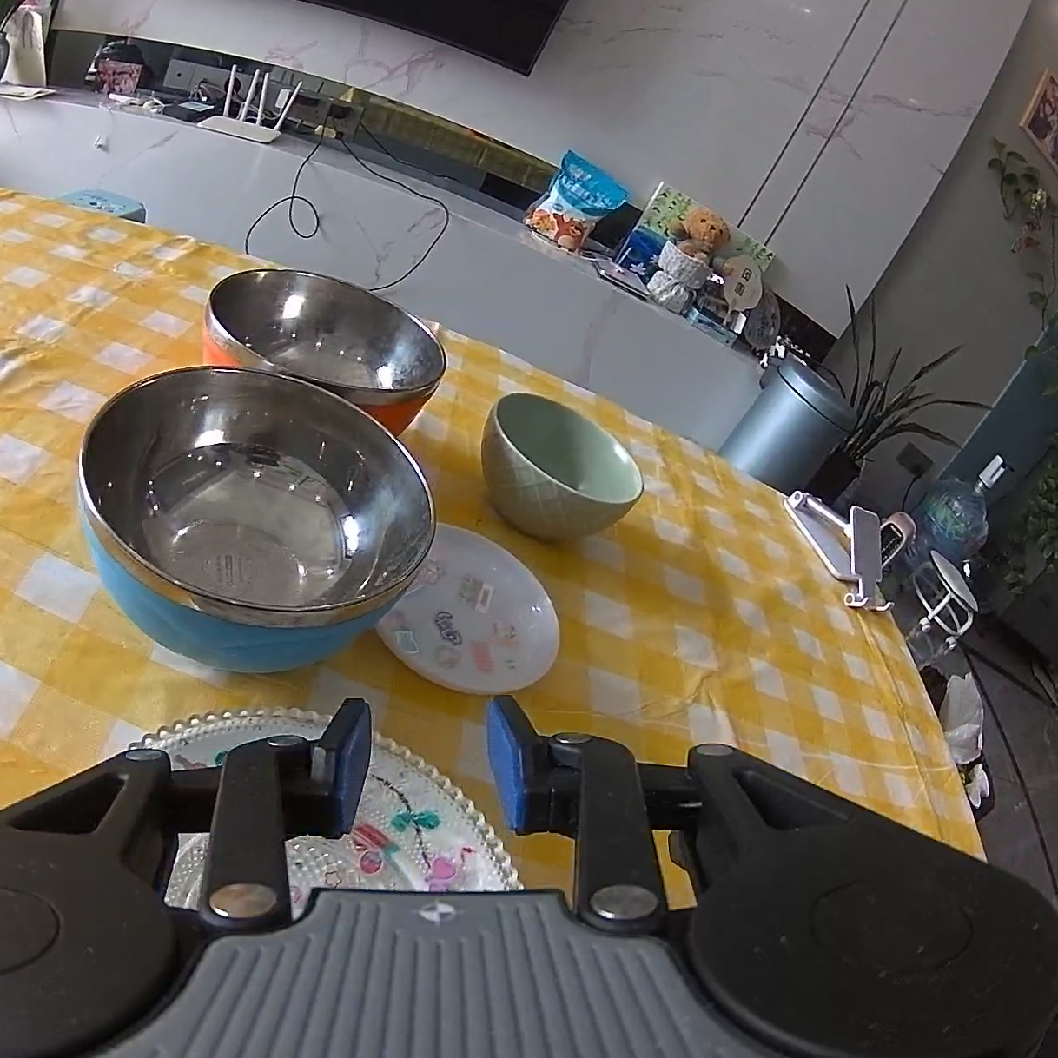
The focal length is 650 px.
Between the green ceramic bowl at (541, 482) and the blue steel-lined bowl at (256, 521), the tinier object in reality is the green ceramic bowl.
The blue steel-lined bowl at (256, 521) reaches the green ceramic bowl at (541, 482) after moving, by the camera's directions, 4.5 inches right, 0.9 inches up and 3.2 inches forward.
